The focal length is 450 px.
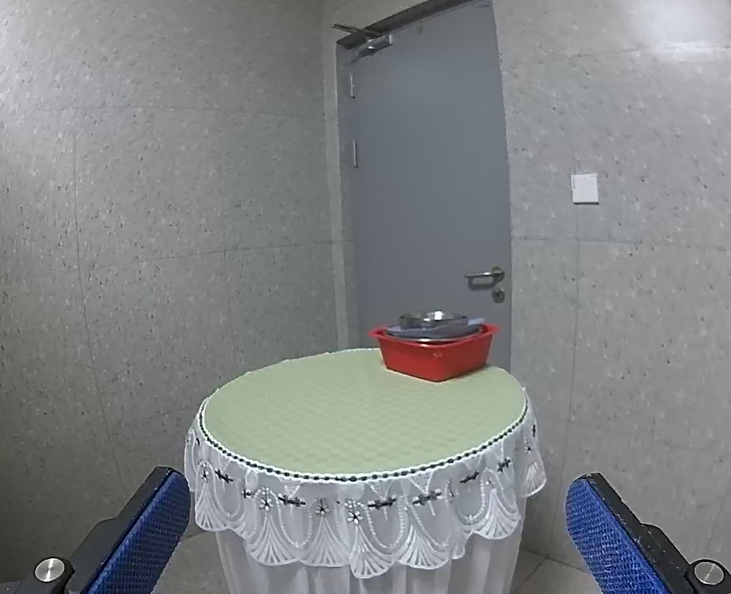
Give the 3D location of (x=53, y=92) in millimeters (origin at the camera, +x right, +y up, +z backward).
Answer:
(-1092, 733, -1190)

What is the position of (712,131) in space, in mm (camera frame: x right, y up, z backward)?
(968, 485, -933)

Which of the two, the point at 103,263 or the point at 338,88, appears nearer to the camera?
the point at 103,263

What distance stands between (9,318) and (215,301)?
84.0 centimetres

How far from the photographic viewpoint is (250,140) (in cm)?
180.6

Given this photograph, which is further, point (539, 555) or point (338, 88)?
point (338, 88)

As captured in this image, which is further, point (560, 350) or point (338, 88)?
point (338, 88)

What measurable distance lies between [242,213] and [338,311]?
68.2cm

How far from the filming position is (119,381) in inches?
59.15

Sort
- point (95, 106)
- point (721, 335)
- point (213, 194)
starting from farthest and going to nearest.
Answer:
point (213, 194) → point (95, 106) → point (721, 335)

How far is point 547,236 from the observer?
4.501ft

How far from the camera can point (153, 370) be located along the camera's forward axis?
63.24 inches

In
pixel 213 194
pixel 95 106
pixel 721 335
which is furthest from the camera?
pixel 213 194

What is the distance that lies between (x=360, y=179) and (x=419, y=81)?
1.708 feet

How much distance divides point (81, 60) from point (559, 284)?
6.053 feet

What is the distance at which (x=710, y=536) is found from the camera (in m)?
0.961

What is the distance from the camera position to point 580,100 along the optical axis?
122.7cm

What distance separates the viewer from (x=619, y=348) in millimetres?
1221

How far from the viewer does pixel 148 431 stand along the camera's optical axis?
5.267ft

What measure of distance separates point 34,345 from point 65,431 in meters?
0.342

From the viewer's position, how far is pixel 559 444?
137.7 centimetres

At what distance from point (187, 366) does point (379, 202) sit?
1060mm

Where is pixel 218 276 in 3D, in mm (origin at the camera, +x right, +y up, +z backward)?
(-597, 85, -1777)
